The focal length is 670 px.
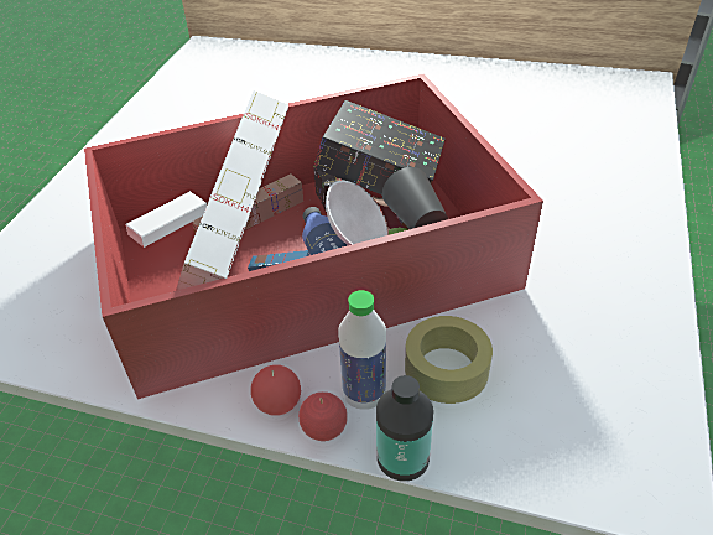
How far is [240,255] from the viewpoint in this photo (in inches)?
44.20

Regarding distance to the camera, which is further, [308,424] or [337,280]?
[337,280]

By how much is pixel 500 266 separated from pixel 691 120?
2012 mm

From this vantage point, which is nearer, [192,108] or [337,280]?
[337,280]

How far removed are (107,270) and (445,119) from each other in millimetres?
609

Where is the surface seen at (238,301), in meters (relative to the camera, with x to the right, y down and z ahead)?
(-0.153, 0.044, 0.860)

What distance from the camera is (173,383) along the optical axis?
919 millimetres

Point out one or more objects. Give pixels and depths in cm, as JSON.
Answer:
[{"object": "cup", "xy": [412, 198], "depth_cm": 93.3}, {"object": "bottle", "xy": [404, 430], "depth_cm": 74.7}, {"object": "box", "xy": [375, 147], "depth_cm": 102.4}]

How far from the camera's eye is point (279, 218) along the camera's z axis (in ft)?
3.91

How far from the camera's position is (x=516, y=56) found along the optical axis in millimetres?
1587

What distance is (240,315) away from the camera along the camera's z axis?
87.8cm

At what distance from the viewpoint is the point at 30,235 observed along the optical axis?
46.57 inches

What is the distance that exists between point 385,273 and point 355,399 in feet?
0.57

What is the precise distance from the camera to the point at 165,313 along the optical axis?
83.1 centimetres

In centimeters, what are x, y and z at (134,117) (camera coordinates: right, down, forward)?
(-49.5, -33.5, 147.5)

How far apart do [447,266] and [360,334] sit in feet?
0.70

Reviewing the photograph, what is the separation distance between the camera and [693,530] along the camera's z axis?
2.523ft

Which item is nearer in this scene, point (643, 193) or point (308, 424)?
point (308, 424)
